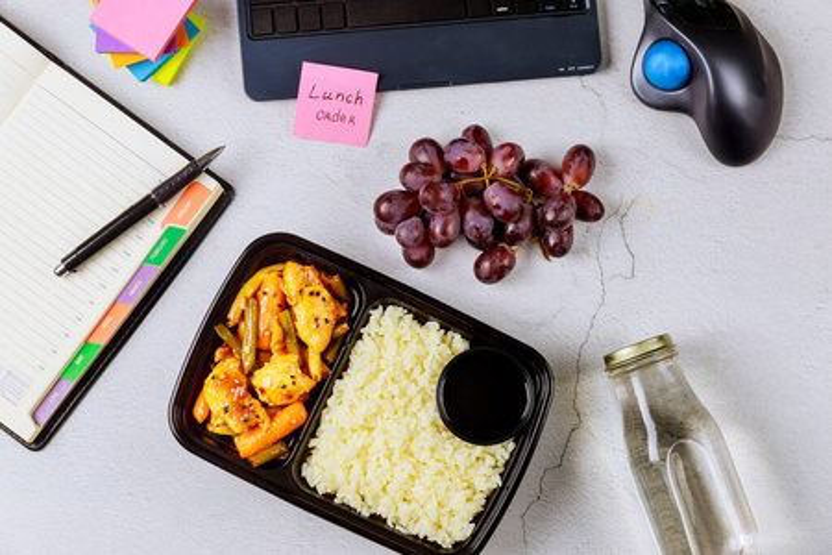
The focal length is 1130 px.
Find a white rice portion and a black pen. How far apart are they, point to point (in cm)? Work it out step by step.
White rice portion: at (402, 435), depth: about 79.8 cm
Black pen: at (137, 211), depth: about 84.4 cm
Offset in the image plane: about 25.6 cm
Depth offset = 84.4 - 79.8 = 4.6 cm
Straight-line distance = sqrt(offset in the image plane^2 + depth offset^2) = sqrt(25.6^2 + 4.6^2) = 26.0 cm
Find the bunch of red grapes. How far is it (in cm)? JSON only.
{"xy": [487, 202], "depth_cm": 81.4}
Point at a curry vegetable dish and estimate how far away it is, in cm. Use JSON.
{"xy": [272, 357], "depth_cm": 81.1}
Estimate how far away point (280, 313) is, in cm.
81.3
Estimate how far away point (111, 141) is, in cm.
86.0
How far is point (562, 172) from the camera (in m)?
0.847
